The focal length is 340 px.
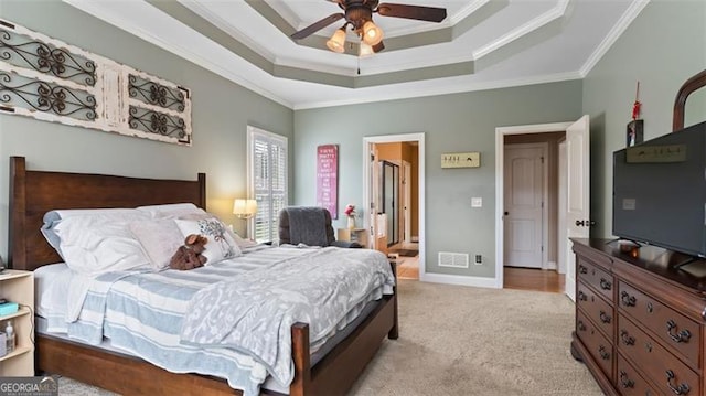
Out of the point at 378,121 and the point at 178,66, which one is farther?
the point at 378,121

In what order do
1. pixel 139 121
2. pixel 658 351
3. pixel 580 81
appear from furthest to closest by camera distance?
pixel 580 81
pixel 139 121
pixel 658 351

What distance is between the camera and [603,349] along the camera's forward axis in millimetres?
2055

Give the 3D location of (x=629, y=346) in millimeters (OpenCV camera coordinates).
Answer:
(1405, 757, 1726)

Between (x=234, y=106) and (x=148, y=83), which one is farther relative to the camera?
(x=234, y=106)

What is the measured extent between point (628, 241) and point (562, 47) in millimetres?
2220

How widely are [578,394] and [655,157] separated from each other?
149cm

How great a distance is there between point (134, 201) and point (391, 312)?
2.39m

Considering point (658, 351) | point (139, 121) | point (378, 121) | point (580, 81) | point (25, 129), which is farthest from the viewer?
point (378, 121)

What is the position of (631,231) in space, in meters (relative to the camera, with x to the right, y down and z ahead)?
(1.69, 0.20, 2.06)

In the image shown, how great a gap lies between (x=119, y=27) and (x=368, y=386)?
11.3 feet

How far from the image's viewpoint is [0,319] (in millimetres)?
1938

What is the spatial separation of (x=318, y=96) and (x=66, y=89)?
3.16 meters

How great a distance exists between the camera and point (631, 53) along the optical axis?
2865mm

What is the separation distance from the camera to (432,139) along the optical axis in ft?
16.2

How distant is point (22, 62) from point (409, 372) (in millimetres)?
3367

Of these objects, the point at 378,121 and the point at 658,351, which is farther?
the point at 378,121

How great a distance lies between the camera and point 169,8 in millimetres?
2846

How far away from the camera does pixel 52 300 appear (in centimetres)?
213

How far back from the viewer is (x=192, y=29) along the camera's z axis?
10.1 ft

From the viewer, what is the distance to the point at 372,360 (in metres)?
2.54

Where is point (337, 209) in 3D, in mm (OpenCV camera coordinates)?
(-255, 176, 5410)

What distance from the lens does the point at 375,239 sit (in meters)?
5.60
